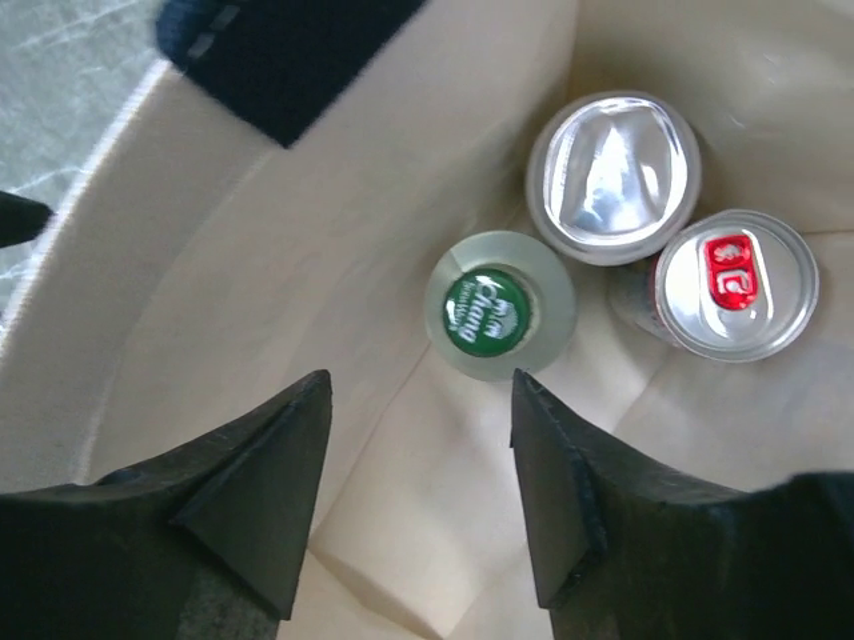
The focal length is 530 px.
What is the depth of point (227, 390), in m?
0.15
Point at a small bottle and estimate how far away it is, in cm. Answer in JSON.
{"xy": [499, 300], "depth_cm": 15.5}
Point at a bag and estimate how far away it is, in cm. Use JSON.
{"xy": [220, 263], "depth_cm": 11.0}
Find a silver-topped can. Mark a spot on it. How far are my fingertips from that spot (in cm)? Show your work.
Where the fingertips would meet: at (418, 382), depth ≈ 14.9 cm
Silver-topped can: at (615, 174), depth ≈ 16.6 cm
Ahead = object depth - fingertip depth = 16.6 - 14.9 = 1.7 cm
Right of the fingertips ≈ 6.2 cm
Down from the fingertips ≈ -6.4 cm
Total distance = sqrt(ahead^2 + right^2 + down^2) = sqrt(1.7^2 + 6.2^2 + (-6.4)^2) = 9.1 cm
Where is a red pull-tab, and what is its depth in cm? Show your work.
Pixel: (734, 283)
Edges: (727, 236), (737, 310)
Span in the image = sqrt((737 - 727)^2 + (310 - 236)^2) = 75 px
Real span ≈ 2.5 cm
Distance from the camera = focal length * real span / span in the image = 530 * 2.5 / 75 = 17.7 cm
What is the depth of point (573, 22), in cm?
15.4
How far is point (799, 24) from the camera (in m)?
0.12
